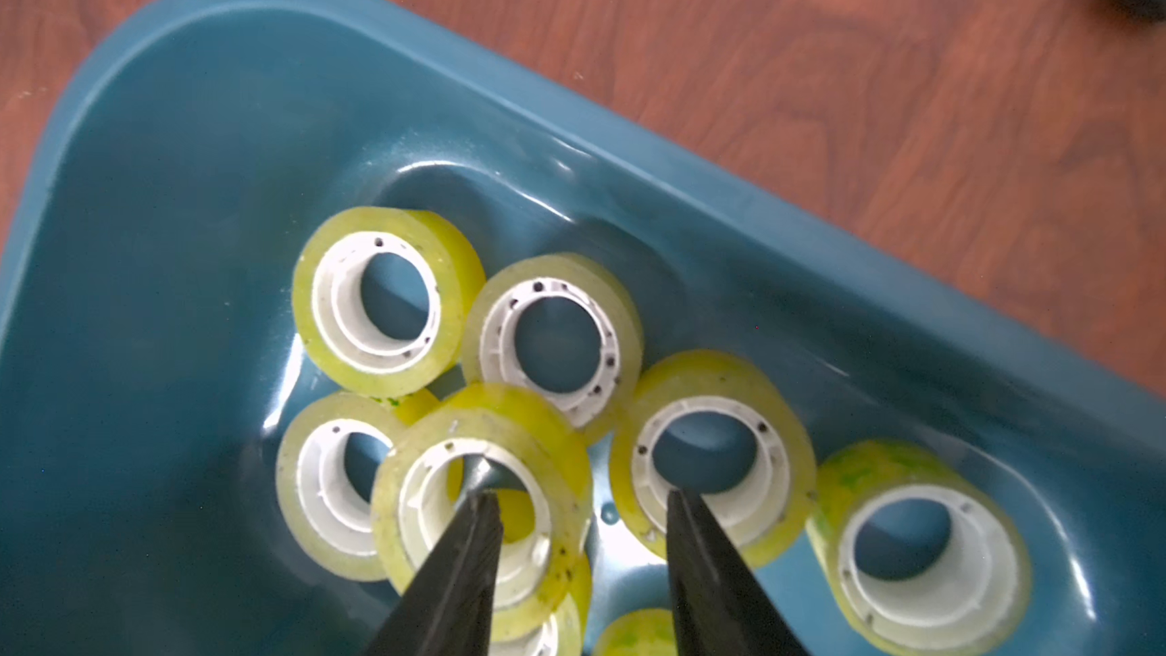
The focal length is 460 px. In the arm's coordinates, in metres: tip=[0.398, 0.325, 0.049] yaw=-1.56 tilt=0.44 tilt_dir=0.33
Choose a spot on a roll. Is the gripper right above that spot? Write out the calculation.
Roll: at (513, 407)
Spot straight below the gripper: (601, 498)
Error right in the image ≈ -0.019 m
Error up in the image ≈ 0.020 m
Image right, in the arm's axes = (cos(yaw), sin(yaw)) = (cos(-1.56), sin(-1.56)) = (0.011, -1.000)
Image up, in the arm's axes = (-sin(yaw), cos(yaw)) = (1.000, 0.011)
Move = error right · image right + error up · image up = -0.019 · (0.011, -1.000) + 0.020 · (1.000, 0.011) = (0.020, 0.019) m
Target = tip + move = (0.398, 0.325) + (0.020, 0.019) = (0.418, 0.344) m
Distance to move = √(0.020² + 0.019²) = 0.028 m
Lined up (within 0.02 m)? 0.028 ≥ 0.02, so no
